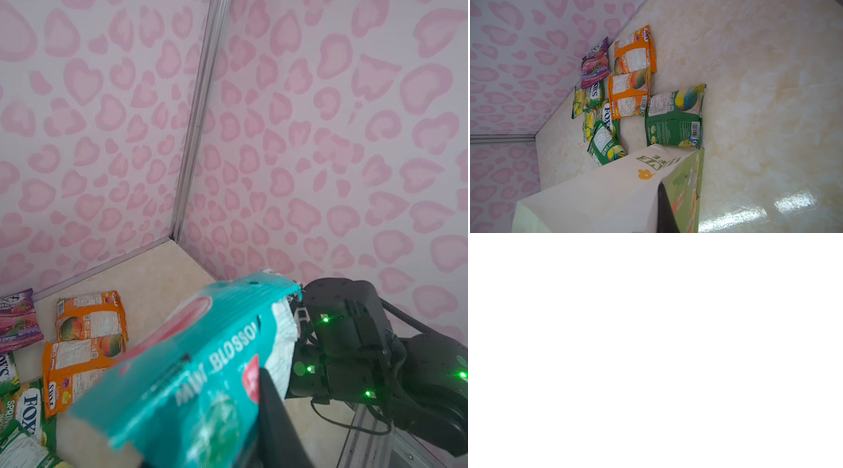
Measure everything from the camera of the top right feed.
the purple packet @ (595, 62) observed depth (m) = 0.450
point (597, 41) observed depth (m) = 0.489
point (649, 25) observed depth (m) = 0.382
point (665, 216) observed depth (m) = 0.065
